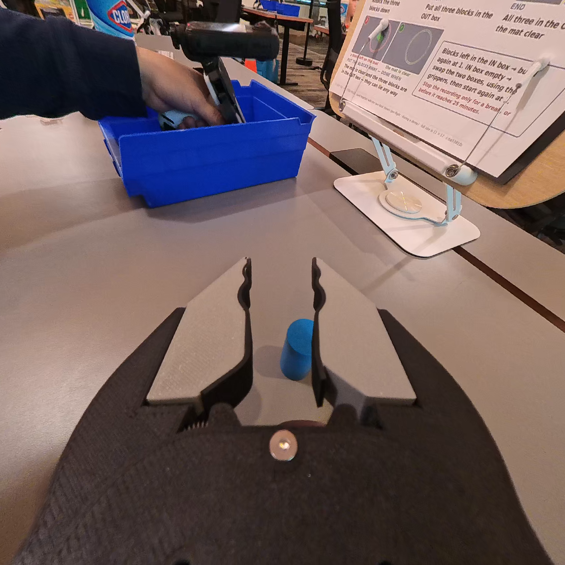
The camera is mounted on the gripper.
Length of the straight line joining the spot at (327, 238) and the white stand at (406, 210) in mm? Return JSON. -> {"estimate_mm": 159}
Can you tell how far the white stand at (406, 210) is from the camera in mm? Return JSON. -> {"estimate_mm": 397}
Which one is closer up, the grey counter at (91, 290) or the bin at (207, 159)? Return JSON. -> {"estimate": "grey counter"}
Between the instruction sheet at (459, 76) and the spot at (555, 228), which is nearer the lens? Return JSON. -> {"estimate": "instruction sheet at (459, 76)"}
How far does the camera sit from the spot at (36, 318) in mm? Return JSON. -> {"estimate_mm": 226}
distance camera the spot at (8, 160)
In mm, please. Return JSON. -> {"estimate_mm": 390}
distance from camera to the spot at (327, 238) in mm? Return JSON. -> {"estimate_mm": 348}
